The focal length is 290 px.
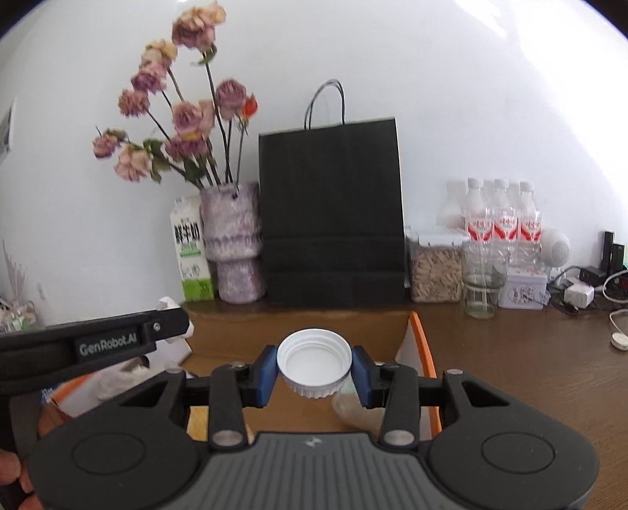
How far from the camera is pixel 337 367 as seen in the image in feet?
0.435

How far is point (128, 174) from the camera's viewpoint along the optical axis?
43.4 centimetres

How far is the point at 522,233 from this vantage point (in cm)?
47.8

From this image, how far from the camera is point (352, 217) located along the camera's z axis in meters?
0.489

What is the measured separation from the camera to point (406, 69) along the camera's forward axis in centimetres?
46.5

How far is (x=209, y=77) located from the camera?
537mm

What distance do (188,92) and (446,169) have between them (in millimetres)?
646

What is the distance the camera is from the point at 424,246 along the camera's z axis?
475 millimetres

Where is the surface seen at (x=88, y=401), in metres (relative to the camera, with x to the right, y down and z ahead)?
(-0.234, 0.122, 0.216)

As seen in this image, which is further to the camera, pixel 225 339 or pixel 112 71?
pixel 112 71

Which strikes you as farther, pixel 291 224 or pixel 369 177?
pixel 291 224

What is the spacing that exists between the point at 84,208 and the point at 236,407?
1099 mm

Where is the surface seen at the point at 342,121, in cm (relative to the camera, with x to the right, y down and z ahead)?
(5.6, -32.6, 52.2)

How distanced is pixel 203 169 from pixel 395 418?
0.549 meters

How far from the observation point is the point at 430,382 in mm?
91

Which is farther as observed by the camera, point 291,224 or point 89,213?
point 89,213

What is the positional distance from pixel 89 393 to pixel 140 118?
755mm

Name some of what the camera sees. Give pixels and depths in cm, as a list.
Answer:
- white cap (314, 363): 13.7 cm
